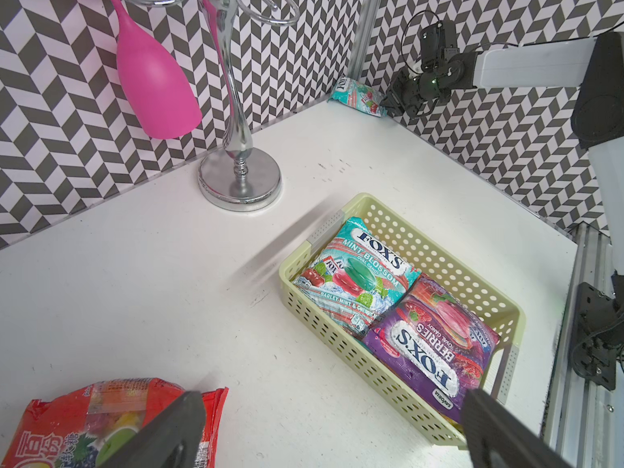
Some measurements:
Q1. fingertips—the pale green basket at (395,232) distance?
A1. 374mm

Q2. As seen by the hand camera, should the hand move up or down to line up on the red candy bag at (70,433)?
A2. Down

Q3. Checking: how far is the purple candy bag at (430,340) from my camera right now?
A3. 337mm

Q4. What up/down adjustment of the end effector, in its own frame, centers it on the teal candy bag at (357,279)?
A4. Down: 120mm

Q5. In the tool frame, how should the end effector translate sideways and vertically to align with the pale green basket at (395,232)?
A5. Right: 126mm; down: 100mm

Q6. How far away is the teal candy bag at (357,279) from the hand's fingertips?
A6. 275mm

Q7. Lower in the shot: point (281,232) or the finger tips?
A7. The finger tips

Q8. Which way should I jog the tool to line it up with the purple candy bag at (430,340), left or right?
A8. Right

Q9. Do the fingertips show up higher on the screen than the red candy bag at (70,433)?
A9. Yes

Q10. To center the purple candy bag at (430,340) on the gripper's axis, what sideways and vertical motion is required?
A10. Right: 138mm; down: 167mm

